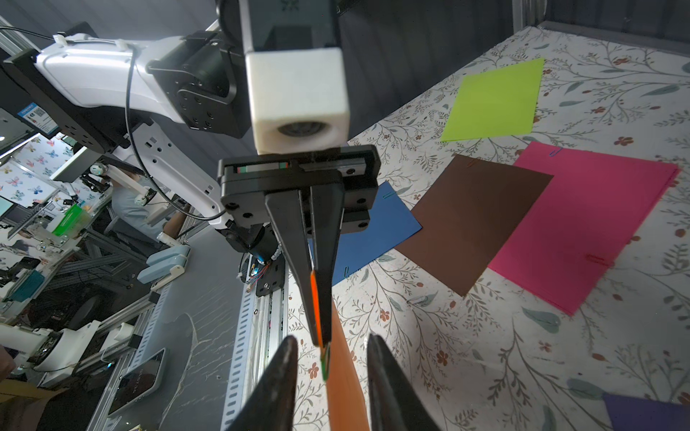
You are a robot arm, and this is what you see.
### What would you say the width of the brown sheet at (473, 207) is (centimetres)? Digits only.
20.7

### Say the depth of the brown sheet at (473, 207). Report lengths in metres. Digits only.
0.377

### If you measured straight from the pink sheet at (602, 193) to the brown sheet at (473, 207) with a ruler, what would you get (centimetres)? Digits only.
14.0

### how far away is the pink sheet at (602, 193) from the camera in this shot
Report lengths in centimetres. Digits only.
29.8

